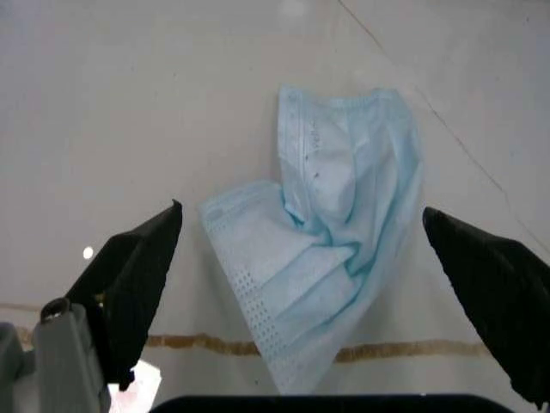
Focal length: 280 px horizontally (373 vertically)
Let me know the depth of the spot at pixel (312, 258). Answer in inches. 4.7 inches
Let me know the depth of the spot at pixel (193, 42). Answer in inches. 8.3 inches
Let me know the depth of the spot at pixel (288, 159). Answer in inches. 6.3 inches
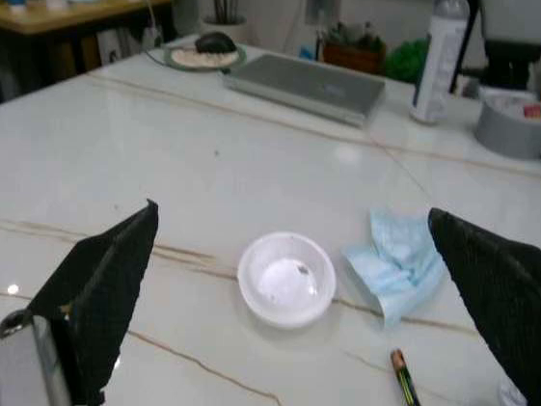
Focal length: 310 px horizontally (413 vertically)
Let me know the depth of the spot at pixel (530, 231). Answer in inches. 15.2 inches
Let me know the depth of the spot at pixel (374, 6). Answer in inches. 84.5 inches
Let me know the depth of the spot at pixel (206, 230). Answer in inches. 14.3 inches
